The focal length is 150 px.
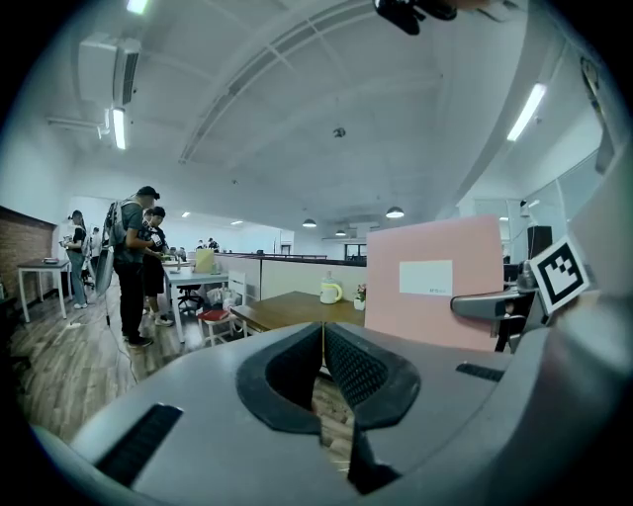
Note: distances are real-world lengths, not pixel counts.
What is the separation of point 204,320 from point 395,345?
1553 mm

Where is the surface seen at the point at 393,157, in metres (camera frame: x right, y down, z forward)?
(1.705, -2.140, 2.898)

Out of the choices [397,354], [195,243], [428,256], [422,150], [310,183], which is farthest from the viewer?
[195,243]

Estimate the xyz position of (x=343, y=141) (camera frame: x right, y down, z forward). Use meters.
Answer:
(0.519, -2.291, 2.710)

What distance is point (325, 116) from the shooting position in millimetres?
2149

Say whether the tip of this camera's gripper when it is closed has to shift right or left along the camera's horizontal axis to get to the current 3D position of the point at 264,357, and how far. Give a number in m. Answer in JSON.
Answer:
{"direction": "left", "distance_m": 0.034}

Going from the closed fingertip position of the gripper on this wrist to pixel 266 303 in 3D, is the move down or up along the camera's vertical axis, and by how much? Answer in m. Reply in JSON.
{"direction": "down", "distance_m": 0.298}

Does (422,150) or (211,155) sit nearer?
(422,150)

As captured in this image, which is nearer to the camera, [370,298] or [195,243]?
[370,298]

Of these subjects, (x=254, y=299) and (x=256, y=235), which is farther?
(x=256, y=235)

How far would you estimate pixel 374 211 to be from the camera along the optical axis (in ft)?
18.569

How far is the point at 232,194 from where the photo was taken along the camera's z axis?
4136mm

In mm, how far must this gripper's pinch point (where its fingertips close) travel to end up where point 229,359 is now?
74

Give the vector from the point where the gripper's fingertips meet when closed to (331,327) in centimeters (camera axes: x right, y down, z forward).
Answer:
(0.1, 0.1, -1.2)

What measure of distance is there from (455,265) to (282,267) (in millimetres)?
1326

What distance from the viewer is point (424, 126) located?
76.07 inches

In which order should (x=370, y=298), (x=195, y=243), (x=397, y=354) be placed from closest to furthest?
(x=397, y=354) < (x=370, y=298) < (x=195, y=243)

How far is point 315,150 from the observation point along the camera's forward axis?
3.043 m

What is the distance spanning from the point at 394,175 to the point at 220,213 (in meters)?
5.241

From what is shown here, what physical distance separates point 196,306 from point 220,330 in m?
1.166

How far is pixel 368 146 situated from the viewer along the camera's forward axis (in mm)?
2740

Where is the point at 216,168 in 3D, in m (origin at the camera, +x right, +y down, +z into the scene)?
(-2.994, -2.389, 3.508)

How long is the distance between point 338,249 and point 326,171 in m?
4.156

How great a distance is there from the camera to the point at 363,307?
825mm

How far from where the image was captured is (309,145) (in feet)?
9.507

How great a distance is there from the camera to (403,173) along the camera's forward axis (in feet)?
10.899

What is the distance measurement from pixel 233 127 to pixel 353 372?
3.852 meters
